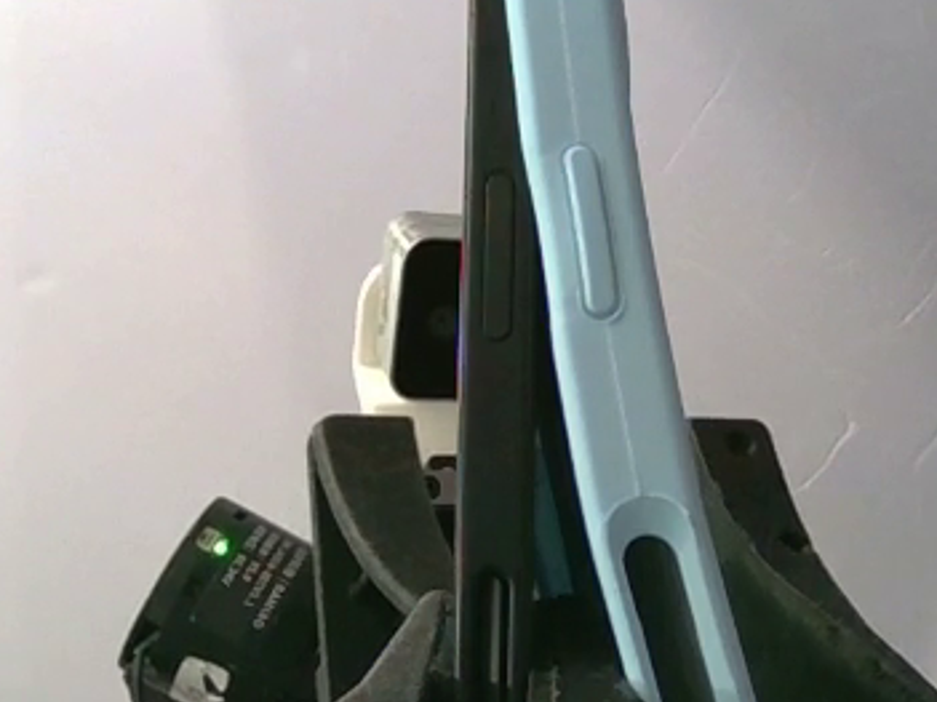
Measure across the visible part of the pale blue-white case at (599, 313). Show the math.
Actual size ≈ 1.1 cm
Edges: (551, 323), (661, 302)
Size in pixels = √((661 − 551)² + (323 − 302)²) = 112 px
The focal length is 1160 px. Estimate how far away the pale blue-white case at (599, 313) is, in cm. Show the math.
Depth = focal length × actual size / size in pixels = 1160 × 1.1 / 112 = 11.4 cm
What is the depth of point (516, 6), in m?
0.118
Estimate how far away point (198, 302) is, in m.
0.761
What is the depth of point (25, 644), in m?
0.787
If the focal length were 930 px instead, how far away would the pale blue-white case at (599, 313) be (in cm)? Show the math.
Depth = focal length × actual size / size in pixels = 930 × 1.1 / 112 = 9.1 cm
